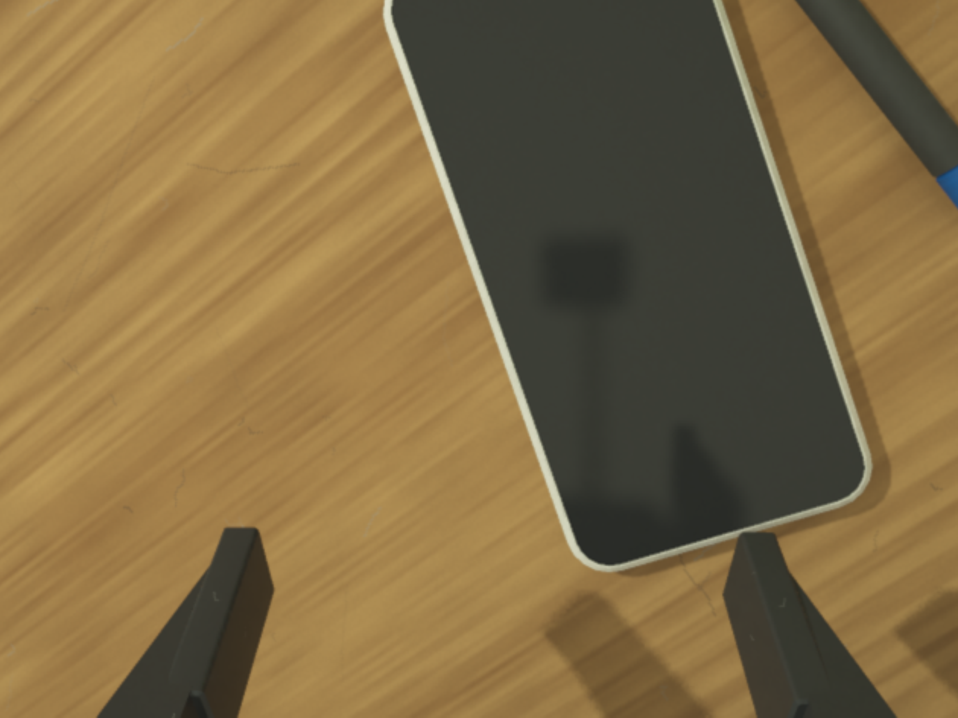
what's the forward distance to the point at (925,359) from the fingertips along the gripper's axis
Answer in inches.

The point at (925,359) is 2 inches ahead.

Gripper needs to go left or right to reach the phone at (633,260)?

I'd say right.

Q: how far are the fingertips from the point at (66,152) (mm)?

I estimate 149 millimeters.

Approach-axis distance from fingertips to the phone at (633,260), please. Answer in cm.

About 6 centimeters along the axis.

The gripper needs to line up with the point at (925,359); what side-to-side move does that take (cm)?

About 9 centimeters right, I think.

